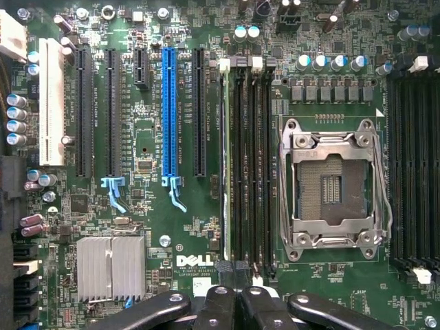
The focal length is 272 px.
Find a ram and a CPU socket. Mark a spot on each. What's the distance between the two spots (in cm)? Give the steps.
Ram: at (224, 165), depth: about 18.8 cm
CPU socket: at (332, 182), depth: about 19.8 cm
Gap across the image: about 8.1 cm
Depth gap = 19.8 - 18.8 = 1.0 cm
Straight-line distance = sqrt(gap across the image^2 + depth gap^2) = sqrt(8.1^2 + 1.0^2) = 8.2 cm
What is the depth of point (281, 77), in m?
0.200
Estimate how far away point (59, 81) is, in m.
0.188
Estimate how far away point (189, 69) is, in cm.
19.8
